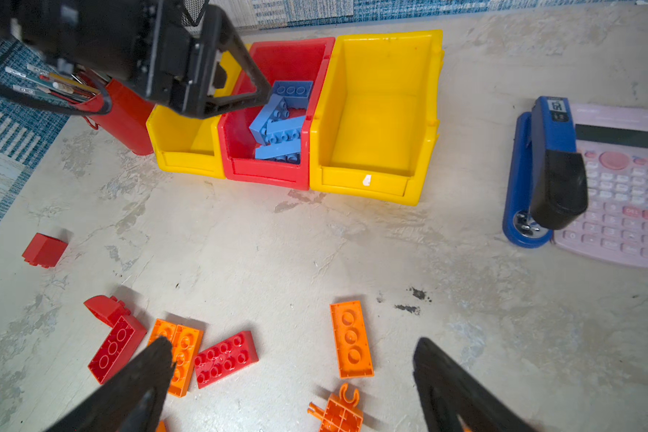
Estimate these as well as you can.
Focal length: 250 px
1. After mirroring the image left-to-right, would the red lego at (229, 356) sit to the right or left of the blue stapler?
a: right
b: left
a
2. Scanning this photo from top to bottom, which of the blue stapler or the red lego at (229, 356) do you reach last?
a: the red lego
b: the blue stapler
a
3. Compared with the spot now at the image centre, does the blue stapler slip out of the picture later or earlier when the camera turns right?
a: earlier
b: later
b
4. If the camera focused exactly on the blue stapler, would the blue lego at (295, 90) be blurred because it lies in front of the focus or behind the focus?
a: behind the focus
b: in front of the focus
a
